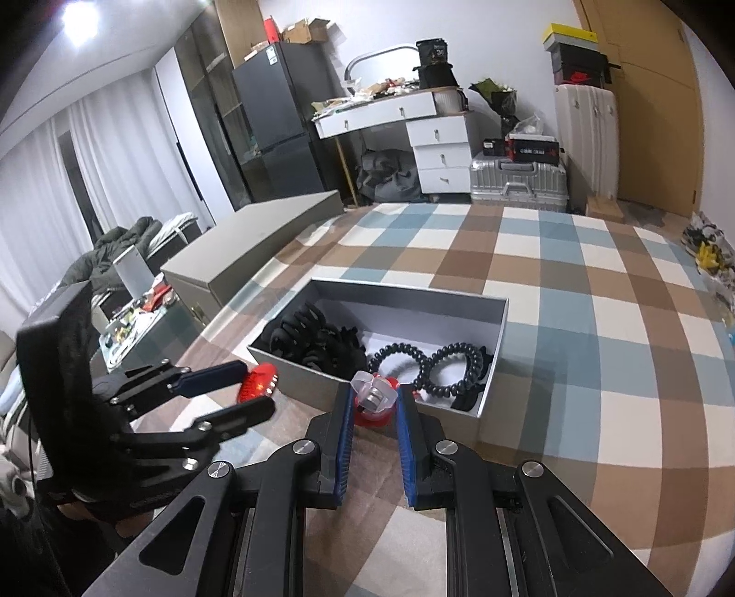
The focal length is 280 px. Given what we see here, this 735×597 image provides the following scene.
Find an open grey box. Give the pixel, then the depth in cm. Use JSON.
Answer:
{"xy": [494, 363], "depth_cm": 14.8}

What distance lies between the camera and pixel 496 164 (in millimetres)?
1068

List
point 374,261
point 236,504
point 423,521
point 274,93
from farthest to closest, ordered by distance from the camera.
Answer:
point 274,93 > point 374,261 > point 423,521 > point 236,504

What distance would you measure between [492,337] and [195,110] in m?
3.104

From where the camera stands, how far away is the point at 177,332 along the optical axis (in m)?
0.739

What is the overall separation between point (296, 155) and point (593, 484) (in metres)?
2.157

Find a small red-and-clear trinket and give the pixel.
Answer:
[375,400]

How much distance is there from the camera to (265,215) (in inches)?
24.07

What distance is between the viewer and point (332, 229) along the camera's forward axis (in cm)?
51.4

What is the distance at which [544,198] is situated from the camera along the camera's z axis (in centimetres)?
104.3

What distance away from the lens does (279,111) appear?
1.475 m

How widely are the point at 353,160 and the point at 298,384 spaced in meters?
2.128

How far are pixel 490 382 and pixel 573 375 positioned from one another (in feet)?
0.372

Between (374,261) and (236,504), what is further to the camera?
(374,261)

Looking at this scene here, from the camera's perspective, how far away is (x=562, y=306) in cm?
24.7

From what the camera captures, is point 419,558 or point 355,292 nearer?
point 419,558

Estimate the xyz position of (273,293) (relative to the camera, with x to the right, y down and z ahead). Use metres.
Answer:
(-0.151, -0.038, 0.396)

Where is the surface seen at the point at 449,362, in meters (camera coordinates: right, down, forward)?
(0.061, 0.036, 0.233)

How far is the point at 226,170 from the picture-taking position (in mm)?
2172
